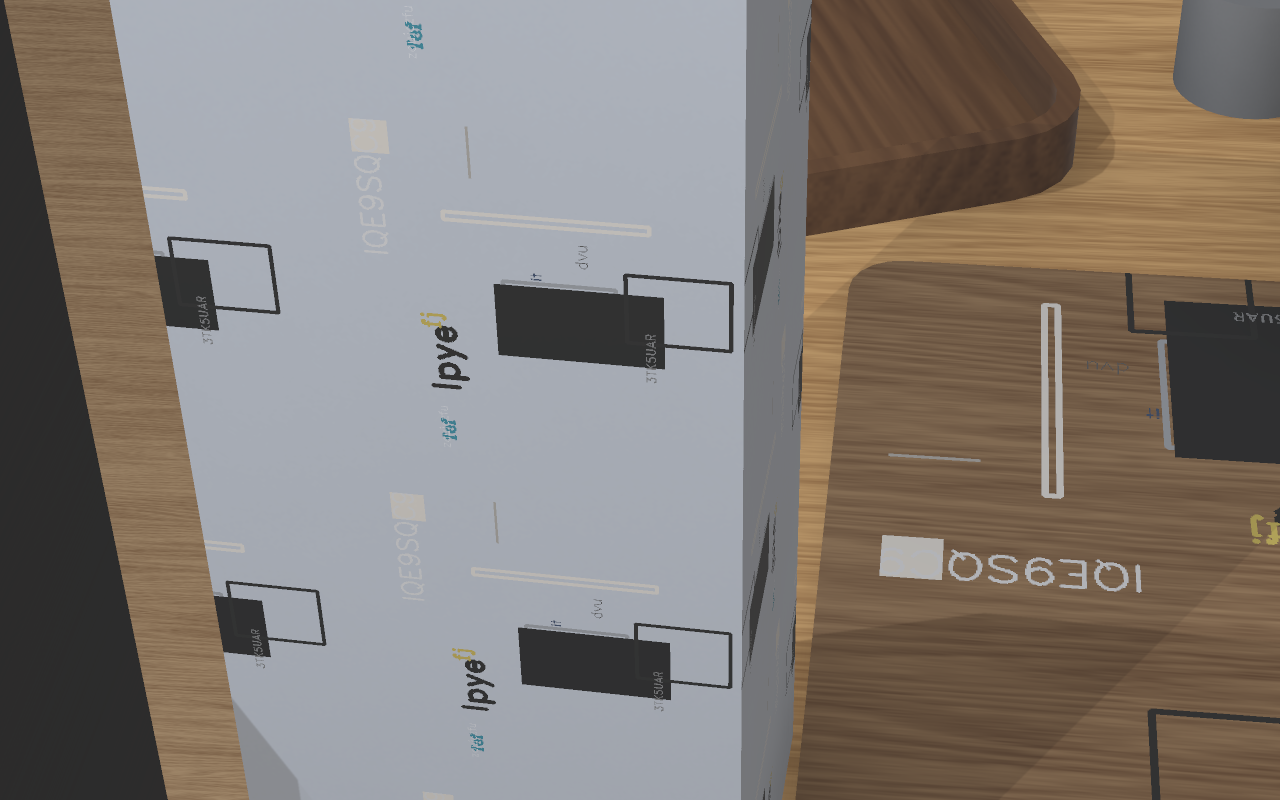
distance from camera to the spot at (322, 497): 32.8 centimeters.
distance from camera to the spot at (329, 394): 31.7 centimeters.
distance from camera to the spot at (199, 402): 32.2 centimeters.
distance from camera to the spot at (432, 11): 27.9 centimeters.
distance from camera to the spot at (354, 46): 28.3 centimeters.
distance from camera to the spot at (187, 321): 31.3 centimeters.
